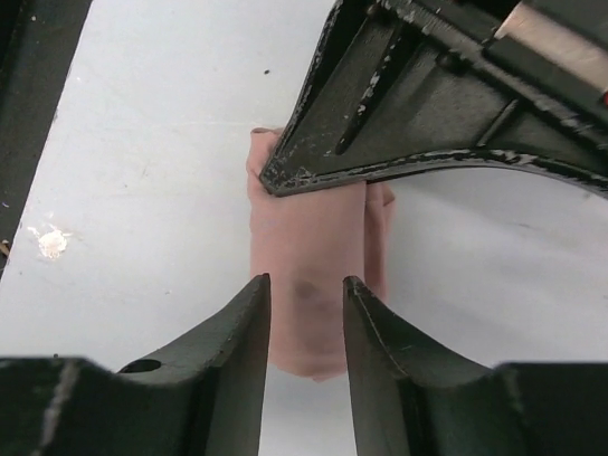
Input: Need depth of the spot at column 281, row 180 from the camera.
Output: about 172 millimeters
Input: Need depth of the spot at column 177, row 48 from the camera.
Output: about 187 millimeters
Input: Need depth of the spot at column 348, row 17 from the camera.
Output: about 141 millimeters
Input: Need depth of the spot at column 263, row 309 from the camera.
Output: about 120 millimeters
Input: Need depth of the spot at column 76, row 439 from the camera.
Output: about 32 millimeters
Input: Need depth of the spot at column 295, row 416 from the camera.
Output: about 214 millimeters
